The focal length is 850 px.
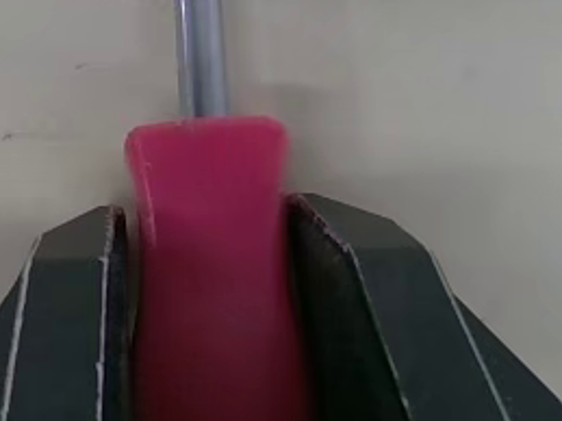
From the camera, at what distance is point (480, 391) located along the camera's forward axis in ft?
0.220

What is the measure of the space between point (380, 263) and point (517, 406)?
17mm

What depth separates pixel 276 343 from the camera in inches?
3.31

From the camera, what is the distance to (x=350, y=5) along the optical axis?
0.107 metres

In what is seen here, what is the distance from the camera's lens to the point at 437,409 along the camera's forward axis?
6.5cm

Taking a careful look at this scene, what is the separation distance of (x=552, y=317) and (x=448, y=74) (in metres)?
0.030

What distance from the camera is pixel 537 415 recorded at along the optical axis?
6.7 cm

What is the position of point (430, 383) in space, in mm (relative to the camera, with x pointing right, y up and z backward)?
(11, -13, -67)

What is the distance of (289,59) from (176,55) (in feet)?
0.045

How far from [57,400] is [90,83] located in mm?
48

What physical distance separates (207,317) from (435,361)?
25 mm

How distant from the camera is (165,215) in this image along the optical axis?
0.289ft

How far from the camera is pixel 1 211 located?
9.5 cm

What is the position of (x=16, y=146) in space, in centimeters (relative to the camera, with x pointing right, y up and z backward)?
(-3.1, 0.8, -9.7)

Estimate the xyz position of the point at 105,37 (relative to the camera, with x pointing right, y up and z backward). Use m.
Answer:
(-0.021, 0.021, -0.102)

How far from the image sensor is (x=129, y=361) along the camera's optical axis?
0.083 meters

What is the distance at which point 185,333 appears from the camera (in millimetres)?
84

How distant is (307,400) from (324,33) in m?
0.045
